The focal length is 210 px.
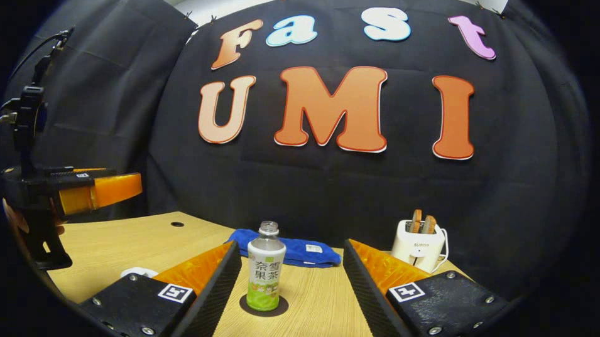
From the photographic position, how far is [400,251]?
1.155 ft

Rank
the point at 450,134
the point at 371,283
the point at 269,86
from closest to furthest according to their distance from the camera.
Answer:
1. the point at 371,283
2. the point at 450,134
3. the point at 269,86

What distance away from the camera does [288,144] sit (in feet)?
1.96

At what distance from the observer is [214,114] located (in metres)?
0.69

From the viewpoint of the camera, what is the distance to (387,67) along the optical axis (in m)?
0.50

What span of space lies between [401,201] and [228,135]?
0.60 metres

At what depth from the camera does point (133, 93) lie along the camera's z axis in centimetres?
65.8

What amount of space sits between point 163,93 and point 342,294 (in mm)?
1204

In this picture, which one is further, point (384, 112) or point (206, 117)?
point (206, 117)

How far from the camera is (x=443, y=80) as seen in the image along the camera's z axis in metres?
0.43

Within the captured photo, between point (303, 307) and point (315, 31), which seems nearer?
point (303, 307)

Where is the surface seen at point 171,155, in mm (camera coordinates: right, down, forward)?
(-573, -58, 761)

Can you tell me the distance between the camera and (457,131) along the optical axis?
0.43 m

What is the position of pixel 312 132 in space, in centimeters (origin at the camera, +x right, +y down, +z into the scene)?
(3.7, -11.7, 57.3)

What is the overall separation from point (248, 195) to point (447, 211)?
0.63 metres

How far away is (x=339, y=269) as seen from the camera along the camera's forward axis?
0.46 m

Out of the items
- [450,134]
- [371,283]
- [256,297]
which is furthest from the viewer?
[450,134]

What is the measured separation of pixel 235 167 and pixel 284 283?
1.465ft

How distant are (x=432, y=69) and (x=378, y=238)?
610 mm

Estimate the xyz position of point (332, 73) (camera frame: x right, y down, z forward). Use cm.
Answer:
(10.3, -33.1, 55.2)

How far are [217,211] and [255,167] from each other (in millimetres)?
251

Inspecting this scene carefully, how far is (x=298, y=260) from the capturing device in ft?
1.61

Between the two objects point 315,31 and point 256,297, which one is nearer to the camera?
point 256,297
